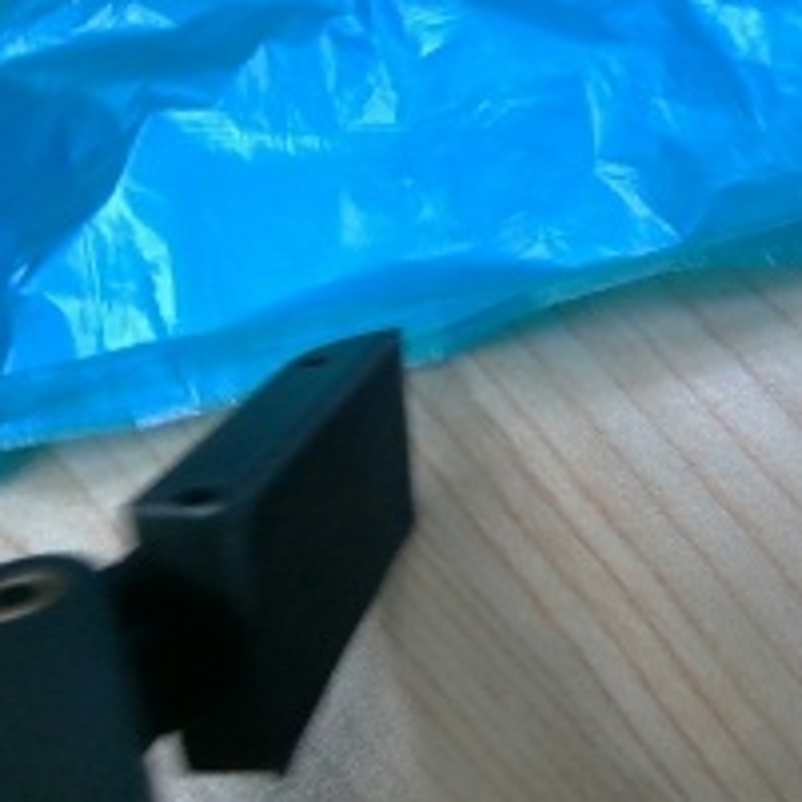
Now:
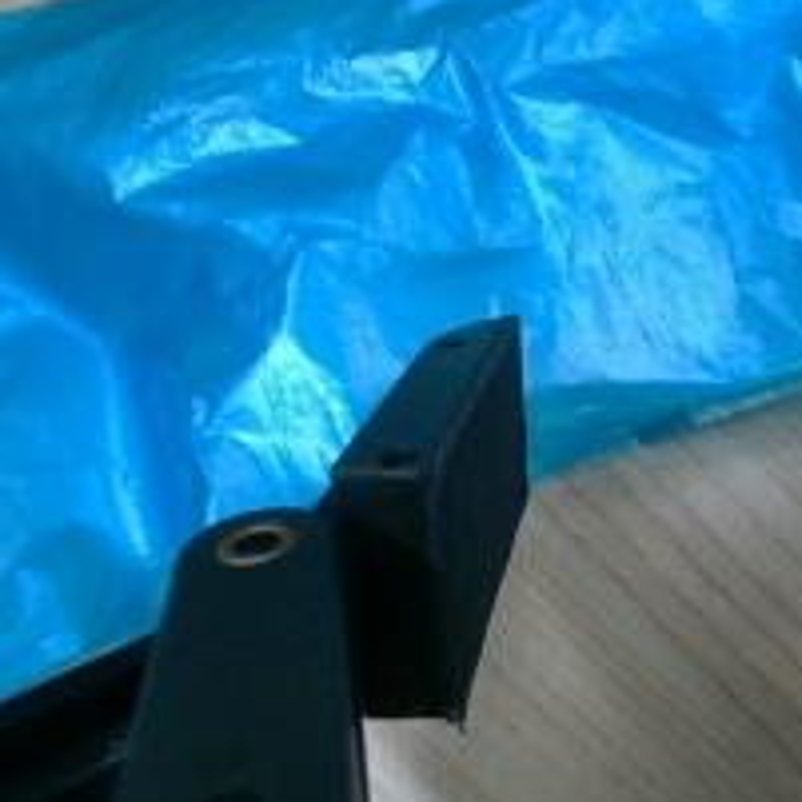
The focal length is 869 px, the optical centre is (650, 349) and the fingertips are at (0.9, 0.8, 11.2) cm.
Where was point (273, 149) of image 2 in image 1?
[149, 30]
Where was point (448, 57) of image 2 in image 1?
out of view
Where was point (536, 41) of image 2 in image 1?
out of view
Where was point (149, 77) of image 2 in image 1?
out of view
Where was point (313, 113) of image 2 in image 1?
[194, 0]
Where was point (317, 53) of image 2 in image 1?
out of view
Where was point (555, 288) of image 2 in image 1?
[409, 173]
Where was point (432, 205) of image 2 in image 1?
[294, 87]
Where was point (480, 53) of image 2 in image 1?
out of view
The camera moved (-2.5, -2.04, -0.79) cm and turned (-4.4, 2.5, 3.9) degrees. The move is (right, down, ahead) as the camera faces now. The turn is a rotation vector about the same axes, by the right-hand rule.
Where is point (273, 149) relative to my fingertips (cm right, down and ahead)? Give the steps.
In image 1: (149, 30)
Lens distortion: small
Corrected for the turn = (149, 30) rotated by (4.4, -2.5, -3.9) degrees = (56, -19)
Shift in x = 56 - 273 = -217 px
Pixels from centre = 56 - 650 = -594 px
Depth = (focal length * move right - pixels from centre * move ahead) / shift = (869 * (-2.5) - (-594) * (-0.79)) / (-217) = (-2172.5 - 469.26) / (-217) = -2641.76 / (-217) = 12.2 cm
Right of the camera = (x - centre x) * depth / focal length = (273 - 650) * 12.2 / 869 = -5.3 cm
Down from the camera = (y - centre y) * depth / focal length = (149 - 349) * 12.2 / 869 = -2.8 cm
From the fingertips = (right, down, depth) - fingertips = (-5.3, -2.8, 12.2) - (0.9, 0.8, 11.2) = (-6.2, -3.6, 1.0) cm
Would the fingertips close on that exact spot? no
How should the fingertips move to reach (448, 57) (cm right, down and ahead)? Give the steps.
In image 1: out of view, so can't triangulate
Depth ≈ 13.0 cm
Right of the camera = (x - centre x) * depth / focal length = (448 - 650) * 13.0 / 869 = -3.0 cm
Down from the camera = (y - centre y) * depth / focal length = (57 - 349) * 13.0 / 869 = -4.4 cm
From the fingertips = (right, down, depth) - fingertips = (-3.0, -4.4, 13.0) - (0.9, 0.8, 11.2) = (-3.9, -5.2, 1.8) cm
Would the fingertips close on that exact spot? no
